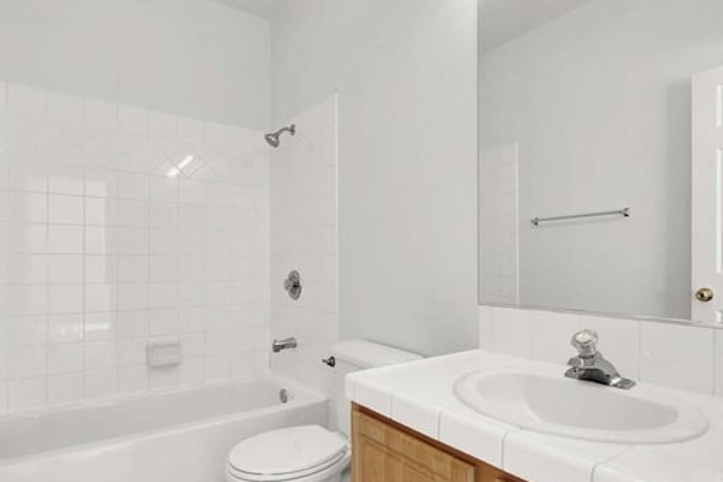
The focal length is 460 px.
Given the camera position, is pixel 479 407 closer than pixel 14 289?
Yes

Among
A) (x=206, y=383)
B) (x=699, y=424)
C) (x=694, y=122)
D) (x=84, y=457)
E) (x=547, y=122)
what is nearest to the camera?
(x=699, y=424)

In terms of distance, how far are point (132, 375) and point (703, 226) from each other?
8.45ft

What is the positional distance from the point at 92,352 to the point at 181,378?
18.3 inches

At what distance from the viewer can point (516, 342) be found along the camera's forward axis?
1.32m

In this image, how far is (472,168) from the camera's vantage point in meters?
1.50

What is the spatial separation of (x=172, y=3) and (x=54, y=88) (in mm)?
796

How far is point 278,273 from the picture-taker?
9.24ft

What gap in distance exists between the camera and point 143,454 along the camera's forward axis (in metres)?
1.83

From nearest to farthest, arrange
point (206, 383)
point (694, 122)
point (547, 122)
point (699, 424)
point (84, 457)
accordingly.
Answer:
point (699, 424) < point (694, 122) < point (547, 122) < point (84, 457) < point (206, 383)

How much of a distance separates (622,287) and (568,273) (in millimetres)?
153

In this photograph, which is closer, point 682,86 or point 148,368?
point 682,86

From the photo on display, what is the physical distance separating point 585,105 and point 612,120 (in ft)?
0.31

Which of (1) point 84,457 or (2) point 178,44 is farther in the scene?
(2) point 178,44

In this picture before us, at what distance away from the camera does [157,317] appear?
8.36 feet

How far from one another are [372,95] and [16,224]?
5.75 feet

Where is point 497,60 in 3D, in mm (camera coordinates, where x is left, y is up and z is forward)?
(-428, 565, 1423)

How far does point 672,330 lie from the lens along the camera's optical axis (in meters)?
0.99

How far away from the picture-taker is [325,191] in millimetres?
2331

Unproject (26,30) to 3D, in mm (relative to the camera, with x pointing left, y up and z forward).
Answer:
(1578, 993, 2264)

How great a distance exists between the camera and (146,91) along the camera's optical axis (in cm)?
256

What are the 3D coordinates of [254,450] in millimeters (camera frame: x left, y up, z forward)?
(366, -722, 1592)

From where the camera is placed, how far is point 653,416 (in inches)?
35.3
